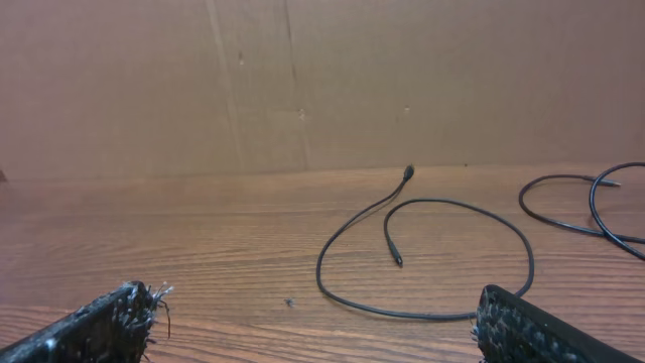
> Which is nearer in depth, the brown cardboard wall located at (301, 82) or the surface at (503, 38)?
the surface at (503, 38)
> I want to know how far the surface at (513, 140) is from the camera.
I'd estimate 558 millimetres.
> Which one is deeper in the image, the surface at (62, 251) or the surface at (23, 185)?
Farther: the surface at (23, 185)
